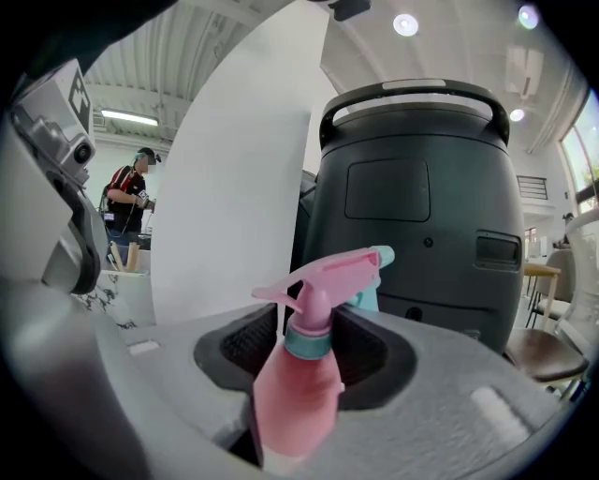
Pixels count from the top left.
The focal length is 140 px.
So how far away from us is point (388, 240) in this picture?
22.6 cm.
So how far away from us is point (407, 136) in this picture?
20.7 cm.
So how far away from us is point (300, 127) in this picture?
27.8 cm.
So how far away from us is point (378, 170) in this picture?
24.3 cm.
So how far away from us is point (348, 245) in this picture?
27.3 cm.
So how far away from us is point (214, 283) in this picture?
20.0 cm.
